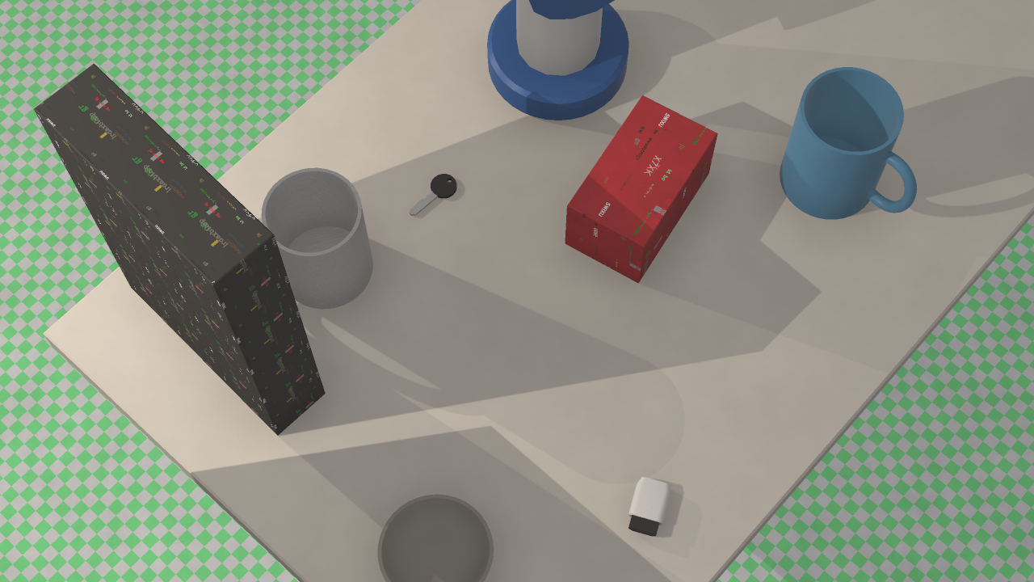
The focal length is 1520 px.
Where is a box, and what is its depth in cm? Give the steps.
Pixel: (640, 188)
Edge pixels: (593, 258), (684, 117)
Span in pixels = √((684 − 593)² + (258 − 117)²) = 168 px
Real span ≈ 13.8 cm
Distance from the camera = focal length × real span ÷ span in pixels = 1520 × 13.8 ÷ 168 = 124.9 cm
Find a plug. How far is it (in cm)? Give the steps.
Pixel: (649, 506)
Edge pixels: (641, 532), (656, 480)
Span in pixels = √((656 − 641)² + (532 − 480)²) = 54 px
Real span ≈ 4.2 cm
Distance from the camera = focal length × real span ÷ span in pixels = 1520 × 4.2 ÷ 54 = 118.2 cm
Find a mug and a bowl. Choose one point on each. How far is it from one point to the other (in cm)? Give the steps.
Mug: at (317, 225), depth ≈ 128.0 cm
Bowl: at (435, 542), depth ≈ 116.5 cm
Difference across the image ≈ 27.0 cm
Depth difference = 128.0 − 116.5 = 11.5 cm
Straight-line distance = √(difference across the image² + depth difference²) = √(27.0² + 11.5²) = 29.3 cm
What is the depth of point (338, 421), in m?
1.21
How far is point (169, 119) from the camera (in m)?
2.20
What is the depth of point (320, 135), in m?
1.33
